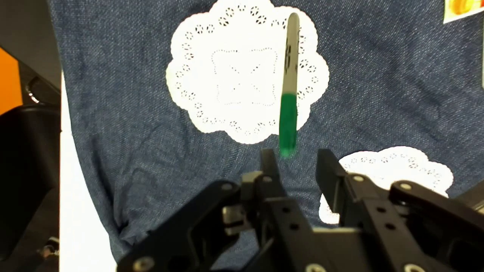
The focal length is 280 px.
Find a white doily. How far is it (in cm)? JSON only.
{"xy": [242, 75], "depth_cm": 43.9}
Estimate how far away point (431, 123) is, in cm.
44.4
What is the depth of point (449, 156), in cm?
47.7
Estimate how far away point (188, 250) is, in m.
0.09
